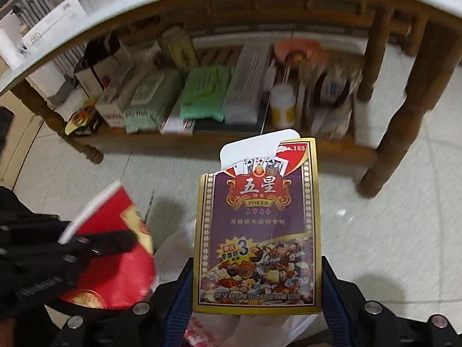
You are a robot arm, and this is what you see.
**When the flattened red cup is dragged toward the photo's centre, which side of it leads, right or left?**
Right.

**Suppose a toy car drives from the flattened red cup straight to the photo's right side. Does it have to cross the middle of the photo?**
Yes.

